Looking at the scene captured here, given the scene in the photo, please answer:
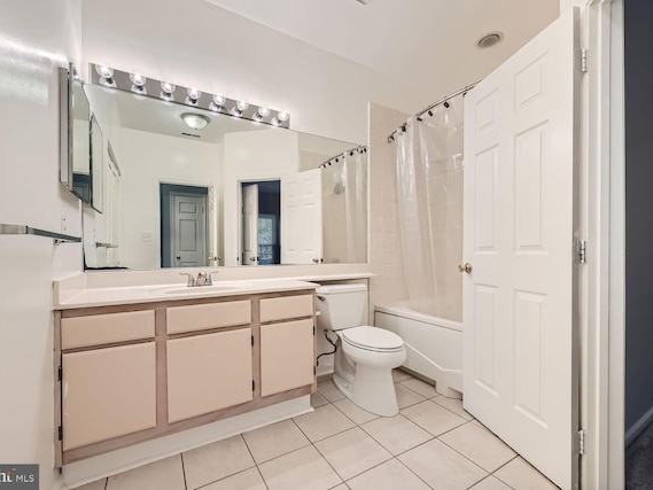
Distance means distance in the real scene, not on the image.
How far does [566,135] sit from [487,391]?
136 centimetres

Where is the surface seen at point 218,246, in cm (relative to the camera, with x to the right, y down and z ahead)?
(-77, 1, 204)

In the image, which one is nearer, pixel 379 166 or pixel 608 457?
pixel 608 457

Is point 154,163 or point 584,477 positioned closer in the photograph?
point 584,477

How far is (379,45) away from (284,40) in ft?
2.58

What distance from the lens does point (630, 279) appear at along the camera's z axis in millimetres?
1482

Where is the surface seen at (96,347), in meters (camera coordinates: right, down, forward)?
(-1.03, 0.46, 1.29)

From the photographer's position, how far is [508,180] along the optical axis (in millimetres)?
1493

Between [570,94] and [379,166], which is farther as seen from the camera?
[379,166]

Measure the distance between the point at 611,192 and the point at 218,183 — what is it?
212 centimetres

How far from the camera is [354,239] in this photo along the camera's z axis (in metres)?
2.68

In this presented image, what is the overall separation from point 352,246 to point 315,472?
1714 millimetres

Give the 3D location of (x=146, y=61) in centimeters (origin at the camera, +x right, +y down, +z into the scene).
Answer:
(-117, -119, 187)

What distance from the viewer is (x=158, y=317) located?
1.42 meters

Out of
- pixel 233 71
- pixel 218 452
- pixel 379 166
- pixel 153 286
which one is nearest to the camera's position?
pixel 218 452

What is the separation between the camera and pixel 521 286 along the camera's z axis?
1.42 meters

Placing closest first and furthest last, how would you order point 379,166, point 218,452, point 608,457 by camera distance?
point 608,457 < point 218,452 < point 379,166

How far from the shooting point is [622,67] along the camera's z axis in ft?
3.85

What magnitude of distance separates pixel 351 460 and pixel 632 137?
2226 mm

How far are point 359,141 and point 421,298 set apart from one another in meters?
1.54

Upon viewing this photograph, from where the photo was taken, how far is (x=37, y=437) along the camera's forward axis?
101 centimetres

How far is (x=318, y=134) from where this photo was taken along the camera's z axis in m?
2.50

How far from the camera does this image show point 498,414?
1540 millimetres
